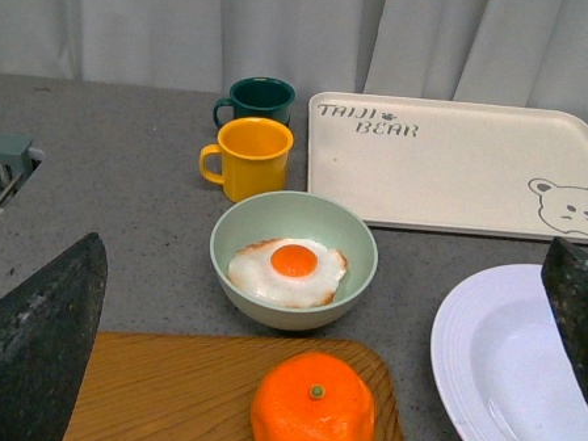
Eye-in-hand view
Distance, please: fingertips to the orange. In millimeters, please. Roughly is fine.
Answer:
228 mm
